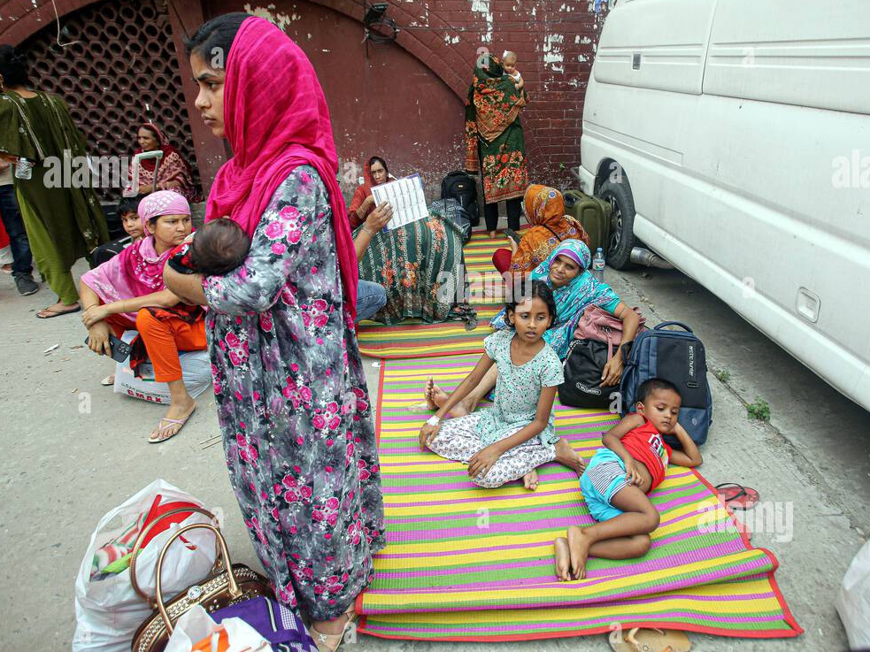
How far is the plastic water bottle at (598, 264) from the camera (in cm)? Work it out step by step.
Edges: (601, 247), (598, 280)
Actual size: about 25.3 cm
Size in the image = sqrt((601 - 598)^2 + (280 - 247)^2) = 33 px
Focal length: about 570 px
Depth = focal length * actual size / size in the image = 570 * 25.3 / 33 = 437.0 cm
